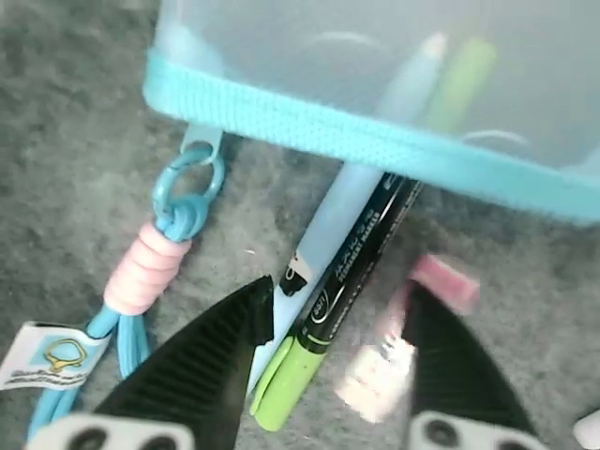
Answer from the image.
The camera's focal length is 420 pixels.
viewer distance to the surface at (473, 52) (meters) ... 0.110
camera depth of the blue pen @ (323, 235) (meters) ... 0.130
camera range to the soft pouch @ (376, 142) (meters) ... 0.093
